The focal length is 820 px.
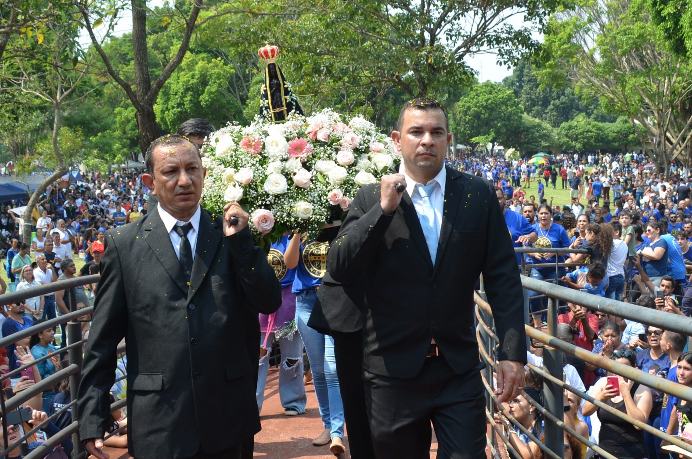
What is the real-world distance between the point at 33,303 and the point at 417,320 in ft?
36.2

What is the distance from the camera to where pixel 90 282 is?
479 centimetres

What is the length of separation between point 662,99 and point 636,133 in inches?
1078

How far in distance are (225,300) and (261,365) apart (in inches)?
90.6

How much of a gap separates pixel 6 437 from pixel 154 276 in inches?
53.2

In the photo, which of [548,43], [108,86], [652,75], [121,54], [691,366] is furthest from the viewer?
[121,54]

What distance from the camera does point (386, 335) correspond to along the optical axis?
3.26 metres

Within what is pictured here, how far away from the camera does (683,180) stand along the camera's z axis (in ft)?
131

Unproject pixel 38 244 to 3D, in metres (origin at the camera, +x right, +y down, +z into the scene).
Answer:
(-7.51, 0.36, 20.19)

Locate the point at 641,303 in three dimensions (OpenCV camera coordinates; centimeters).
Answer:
(392, 97, 1082)

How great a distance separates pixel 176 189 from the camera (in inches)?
126

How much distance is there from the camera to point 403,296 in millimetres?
3241

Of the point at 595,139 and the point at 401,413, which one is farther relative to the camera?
the point at 595,139

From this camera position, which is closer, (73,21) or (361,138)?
(361,138)

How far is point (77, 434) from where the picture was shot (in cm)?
500

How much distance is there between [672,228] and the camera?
19212mm

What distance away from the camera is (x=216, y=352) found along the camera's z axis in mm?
3162

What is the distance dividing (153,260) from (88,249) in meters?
15.8

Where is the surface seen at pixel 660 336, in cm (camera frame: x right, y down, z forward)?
(290, 99, 755)

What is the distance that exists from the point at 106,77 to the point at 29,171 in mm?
25800

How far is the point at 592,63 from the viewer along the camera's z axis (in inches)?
1548

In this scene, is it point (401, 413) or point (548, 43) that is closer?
point (401, 413)

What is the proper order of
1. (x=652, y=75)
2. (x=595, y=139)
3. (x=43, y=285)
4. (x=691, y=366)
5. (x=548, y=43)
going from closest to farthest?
(x=43, y=285)
(x=691, y=366)
(x=548, y=43)
(x=652, y=75)
(x=595, y=139)
